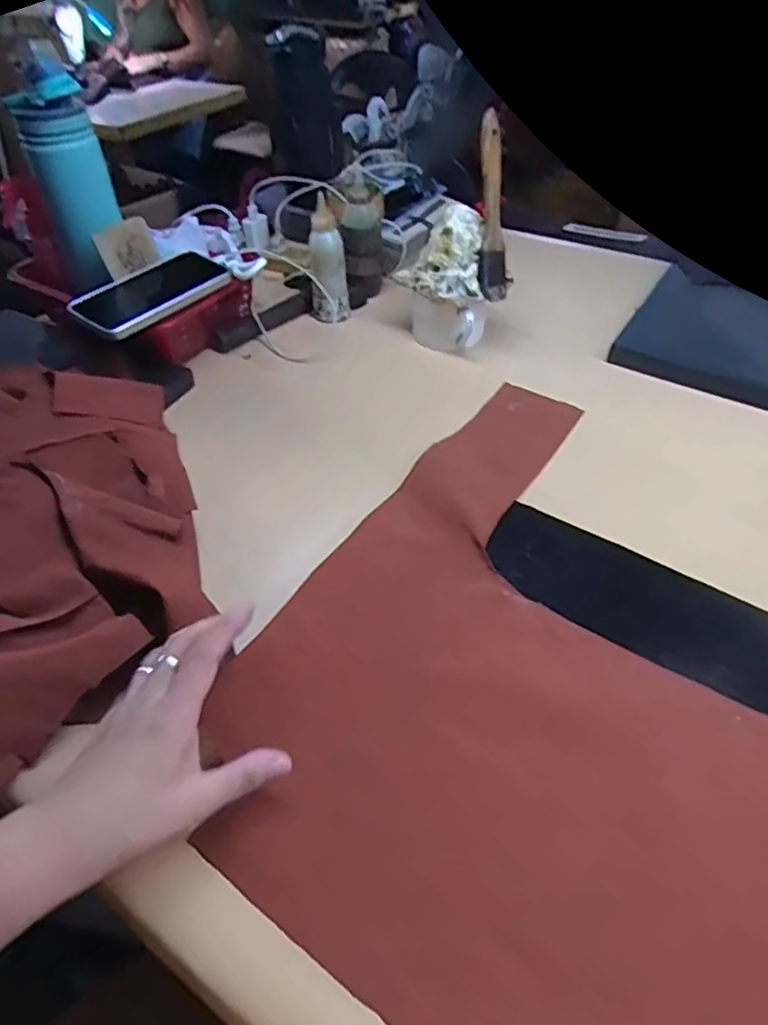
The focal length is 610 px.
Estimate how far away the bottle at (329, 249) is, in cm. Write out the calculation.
Opposite edges: (320, 191), (332, 323)
Actual span parallel to the image plane: about 15.4 cm
Span in pixels = sqrt((332 - 320)^2 + (323 - 191)^2) = 133 px
Distance = focal length * actual span / span in pixels = 610 * 15.4 / 133 = 70.6 cm
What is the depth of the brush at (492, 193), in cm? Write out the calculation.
Opposite edges: (484, 112), (498, 302)
Actual span parallel to the image plane: about 19.3 cm
Span in pixels = sqrt((498 - 484)^2 + (302 - 112)^2) = 191 px
Distance = focal length * actual span / span in pixels = 610 * 19.3 / 191 = 61.6 cm
